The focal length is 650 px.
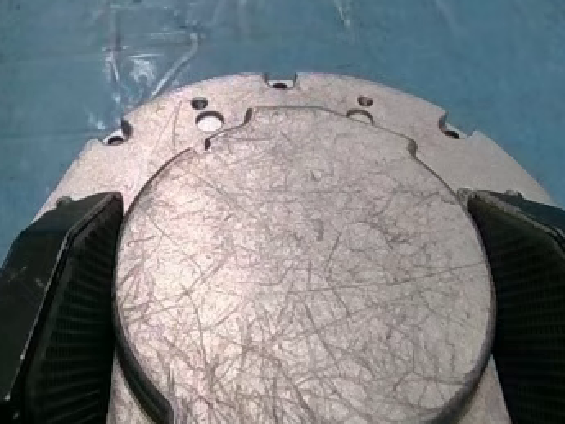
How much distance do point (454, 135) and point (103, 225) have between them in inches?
2.63

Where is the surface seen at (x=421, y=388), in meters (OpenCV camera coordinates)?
(0.016, 0.021, 0.080)

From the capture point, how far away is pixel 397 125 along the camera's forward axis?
0.389ft

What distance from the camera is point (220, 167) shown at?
100 millimetres

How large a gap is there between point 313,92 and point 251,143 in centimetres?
2.6

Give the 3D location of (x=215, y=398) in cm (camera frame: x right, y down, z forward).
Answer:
(-0.8, 2.1, 7.7)

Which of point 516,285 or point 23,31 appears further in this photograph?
point 23,31

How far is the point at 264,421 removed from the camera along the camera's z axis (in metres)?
0.076

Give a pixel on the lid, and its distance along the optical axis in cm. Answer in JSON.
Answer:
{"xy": [302, 280], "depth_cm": 8.8}

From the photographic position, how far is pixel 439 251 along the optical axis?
0.093 meters

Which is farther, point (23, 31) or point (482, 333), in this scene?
point (23, 31)

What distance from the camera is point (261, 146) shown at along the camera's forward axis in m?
0.103

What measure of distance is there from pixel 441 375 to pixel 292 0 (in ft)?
0.512

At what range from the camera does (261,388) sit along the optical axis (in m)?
0.078

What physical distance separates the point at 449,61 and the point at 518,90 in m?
0.021

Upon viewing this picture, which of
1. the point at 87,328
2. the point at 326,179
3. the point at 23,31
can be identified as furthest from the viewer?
the point at 23,31

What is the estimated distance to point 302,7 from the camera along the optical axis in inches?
8.16

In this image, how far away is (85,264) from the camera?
0.080m
